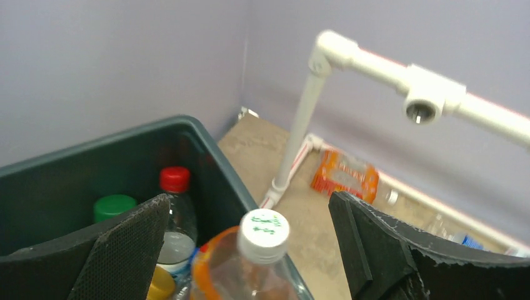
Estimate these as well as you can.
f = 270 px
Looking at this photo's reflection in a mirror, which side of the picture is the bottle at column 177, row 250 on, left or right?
Right

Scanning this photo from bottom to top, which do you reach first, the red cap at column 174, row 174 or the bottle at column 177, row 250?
The bottle

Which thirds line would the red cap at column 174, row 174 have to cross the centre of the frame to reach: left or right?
Right

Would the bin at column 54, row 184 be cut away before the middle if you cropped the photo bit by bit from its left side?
Yes

